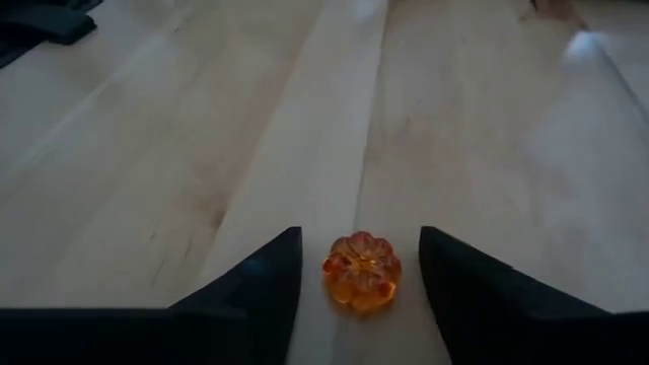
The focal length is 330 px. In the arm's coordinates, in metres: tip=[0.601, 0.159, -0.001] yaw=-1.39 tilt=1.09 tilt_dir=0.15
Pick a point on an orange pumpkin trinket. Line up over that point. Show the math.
Orange pumpkin trinket: pixel (361, 271)
Where the gripper would land: (357, 241)
Gap right in the picture: about -0.001 m
Gap up in the picture: about -0.015 m
Picture right, in the arm's axes = (cos(yaw), sin(yaw)) = (cos(-1.39), sin(-1.39)) = (0.180, -0.984)
Picture up, in the arm's axes = (-sin(yaw), cos(yaw)) = (0.984, 0.180)
Move = gap right * picture right + gap up * picture up = -0.001 * (0.180, -0.984) + (-0.015) * (0.984, 0.180) = (-0.015, -0.002) m
Target = tip + move = (0.601, 0.159) + (-0.015, -0.002) = (0.586, 0.157) m
Distance to move = sqrt((-0.015)^2 + (-0.002)^2) = 0.015 m
Lined up already (within 0.02 m)? 0.015 < 0.02, so yes
